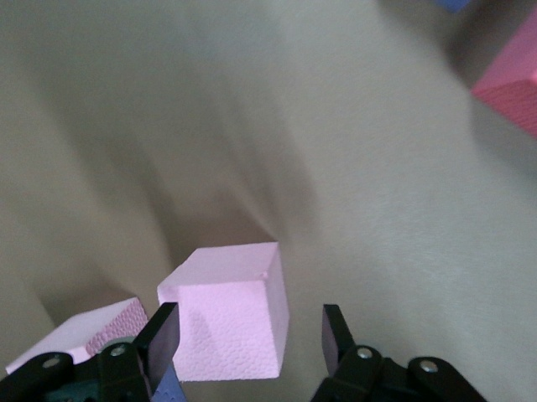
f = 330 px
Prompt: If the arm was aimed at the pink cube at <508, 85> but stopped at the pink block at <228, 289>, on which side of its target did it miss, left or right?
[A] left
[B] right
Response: [A]

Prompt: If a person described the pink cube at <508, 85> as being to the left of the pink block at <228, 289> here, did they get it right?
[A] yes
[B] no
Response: [B]

